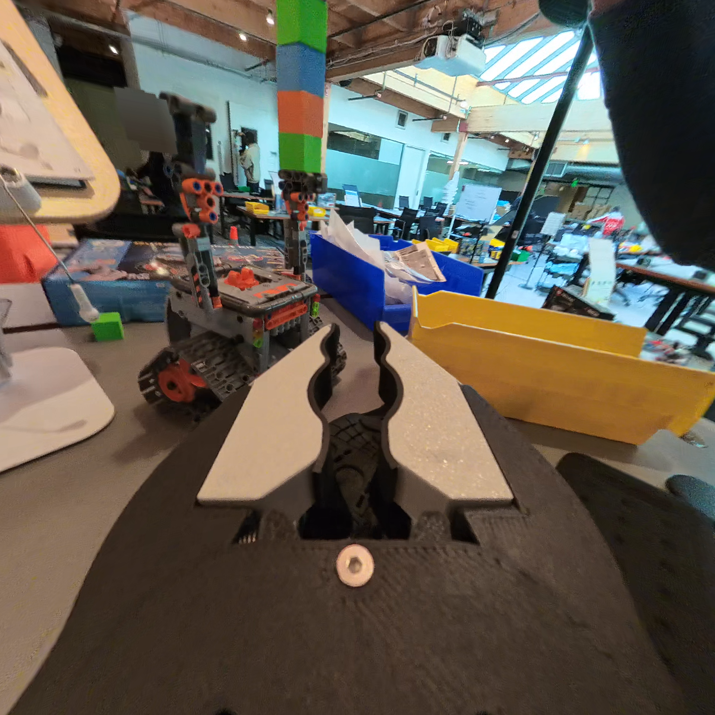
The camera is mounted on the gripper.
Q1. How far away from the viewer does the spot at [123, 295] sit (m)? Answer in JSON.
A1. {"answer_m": 0.38}

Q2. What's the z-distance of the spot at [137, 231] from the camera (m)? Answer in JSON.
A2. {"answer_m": 1.10}

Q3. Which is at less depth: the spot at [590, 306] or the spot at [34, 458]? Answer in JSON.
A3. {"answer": "spot at [34, 458]"}

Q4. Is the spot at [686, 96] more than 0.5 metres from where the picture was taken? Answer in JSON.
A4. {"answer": false}

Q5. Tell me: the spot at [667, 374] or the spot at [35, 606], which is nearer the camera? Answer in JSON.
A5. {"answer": "spot at [35, 606]"}

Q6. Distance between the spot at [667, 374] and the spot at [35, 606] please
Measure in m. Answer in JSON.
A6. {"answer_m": 0.47}

